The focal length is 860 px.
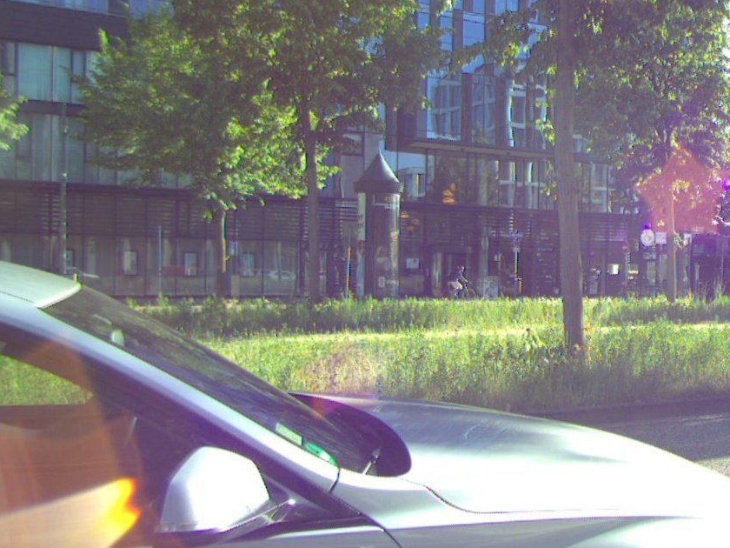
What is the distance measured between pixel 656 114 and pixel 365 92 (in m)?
7.54

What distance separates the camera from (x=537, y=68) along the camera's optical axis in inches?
343

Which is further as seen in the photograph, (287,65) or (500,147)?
(500,147)

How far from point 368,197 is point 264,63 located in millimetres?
11663

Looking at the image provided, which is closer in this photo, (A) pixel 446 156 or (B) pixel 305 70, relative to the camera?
(B) pixel 305 70

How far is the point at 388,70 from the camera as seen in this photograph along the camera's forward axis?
19.6m

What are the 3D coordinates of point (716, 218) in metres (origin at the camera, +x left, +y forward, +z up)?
(-16.00, 37.02, 2.45)

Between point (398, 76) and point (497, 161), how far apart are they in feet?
111

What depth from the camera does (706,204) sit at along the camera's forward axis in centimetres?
3660

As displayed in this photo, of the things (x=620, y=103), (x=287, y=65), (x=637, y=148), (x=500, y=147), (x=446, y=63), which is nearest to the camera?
(x=446, y=63)

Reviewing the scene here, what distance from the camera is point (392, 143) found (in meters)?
47.3

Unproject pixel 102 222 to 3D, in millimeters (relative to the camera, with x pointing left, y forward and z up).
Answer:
(11593, 42925, 2305)

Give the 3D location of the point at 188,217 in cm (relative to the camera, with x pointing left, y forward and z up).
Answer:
(818, 4413, 263)

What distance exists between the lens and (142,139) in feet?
100

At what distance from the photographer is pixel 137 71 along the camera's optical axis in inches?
1160

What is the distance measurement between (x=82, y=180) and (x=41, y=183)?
162cm

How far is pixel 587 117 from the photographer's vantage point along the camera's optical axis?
20769mm

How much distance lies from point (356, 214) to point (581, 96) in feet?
31.1

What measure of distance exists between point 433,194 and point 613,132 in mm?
36233

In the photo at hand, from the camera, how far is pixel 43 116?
4222 cm

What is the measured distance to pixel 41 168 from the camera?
4219 cm

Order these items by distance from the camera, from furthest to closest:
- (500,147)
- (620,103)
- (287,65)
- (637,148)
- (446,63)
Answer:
(500,147) → (637,148) → (620,103) → (287,65) → (446,63)

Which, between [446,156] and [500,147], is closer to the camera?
[500,147]
